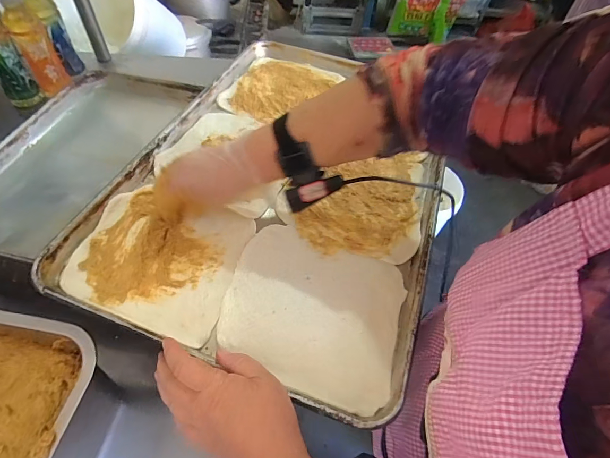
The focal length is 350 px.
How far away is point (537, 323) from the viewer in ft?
0.685

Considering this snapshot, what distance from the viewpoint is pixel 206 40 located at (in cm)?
158.1

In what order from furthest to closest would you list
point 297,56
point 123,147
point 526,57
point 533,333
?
point 297,56, point 123,147, point 526,57, point 533,333

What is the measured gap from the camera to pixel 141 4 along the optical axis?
1.225m

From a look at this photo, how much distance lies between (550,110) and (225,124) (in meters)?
0.458

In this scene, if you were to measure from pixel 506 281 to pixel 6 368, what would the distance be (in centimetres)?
49.1

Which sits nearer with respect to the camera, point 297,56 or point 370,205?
point 370,205

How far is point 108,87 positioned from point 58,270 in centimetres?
41.2

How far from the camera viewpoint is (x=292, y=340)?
354 millimetres

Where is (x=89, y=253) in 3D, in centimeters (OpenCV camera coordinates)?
(-25.0, 2.8, 39.9)

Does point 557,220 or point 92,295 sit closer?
point 557,220

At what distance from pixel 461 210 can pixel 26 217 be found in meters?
0.684

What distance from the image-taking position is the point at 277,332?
358mm

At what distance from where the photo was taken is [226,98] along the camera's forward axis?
1.993 ft

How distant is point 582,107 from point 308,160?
22.5 cm

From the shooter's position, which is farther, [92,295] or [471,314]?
[92,295]

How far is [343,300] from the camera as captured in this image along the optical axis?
1.283 ft

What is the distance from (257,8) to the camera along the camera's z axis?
243.0 centimetres

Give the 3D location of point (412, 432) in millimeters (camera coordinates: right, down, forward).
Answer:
(103, 195, 336)

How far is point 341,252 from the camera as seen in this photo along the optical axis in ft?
1.409

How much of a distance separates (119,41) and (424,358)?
4.822ft

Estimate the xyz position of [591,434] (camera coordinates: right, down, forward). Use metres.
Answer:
(0.143, 0.103, 0.176)

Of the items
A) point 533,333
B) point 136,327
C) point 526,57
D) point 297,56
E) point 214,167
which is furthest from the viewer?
point 297,56
